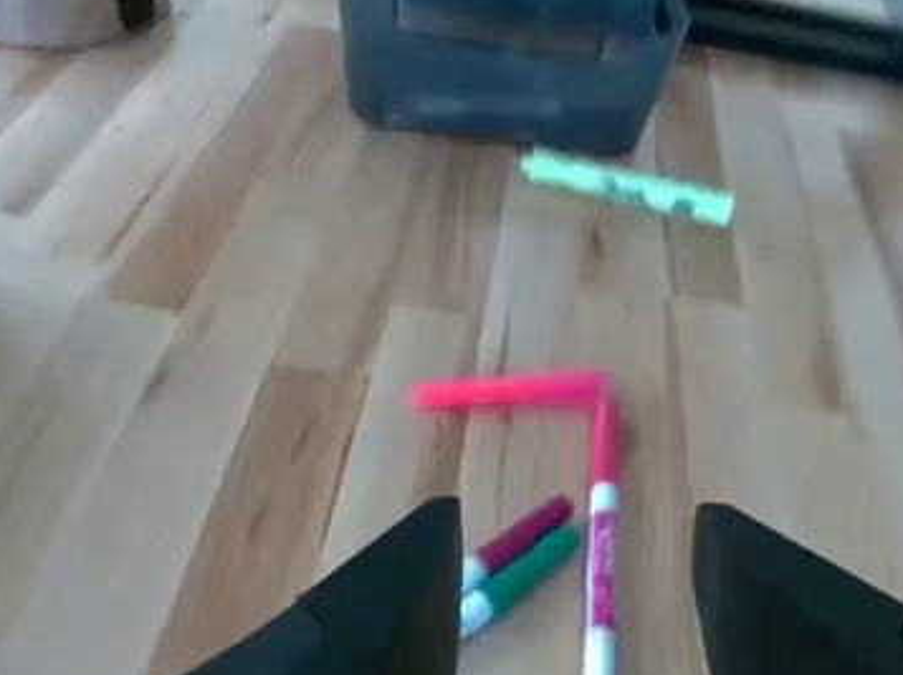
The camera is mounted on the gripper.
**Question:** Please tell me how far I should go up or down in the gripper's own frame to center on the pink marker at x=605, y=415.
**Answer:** Go 7.0 cm down.

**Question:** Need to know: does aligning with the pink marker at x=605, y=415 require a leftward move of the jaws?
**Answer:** No

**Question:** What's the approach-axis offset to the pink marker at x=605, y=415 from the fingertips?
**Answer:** Something like 23.3 cm.

